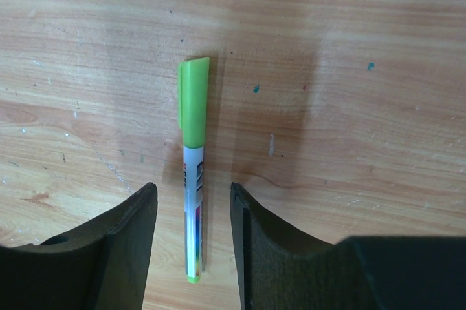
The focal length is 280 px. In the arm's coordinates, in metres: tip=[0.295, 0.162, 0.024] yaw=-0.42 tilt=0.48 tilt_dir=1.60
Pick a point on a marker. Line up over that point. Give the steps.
Marker: pixel (192, 77)
Spot straight below the gripper: (193, 189)
Offset right in the image ≈ 0.003 m
Offset up in the image ≈ 0.060 m
Image right, in the arm's axes = (cos(yaw), sin(yaw)) = (cos(-0.42), sin(-0.42)) = (0.913, -0.408)
Image up, in the arm's axes = (-sin(yaw), cos(yaw)) = (0.408, 0.913)
Move = offset right * image right + offset up * image up = 0.003 * (0.913, -0.408) + 0.060 * (0.408, 0.913) = (0.027, 0.054) m
Goal = tip + move = (0.295, 0.162) + (0.027, 0.054) = (0.322, 0.216) m
Length of the move = sqrt(0.027^2 + 0.054^2) = 0.060 m
Already lined up (within 0.02 m)? 0.060 >= 0.02, so no
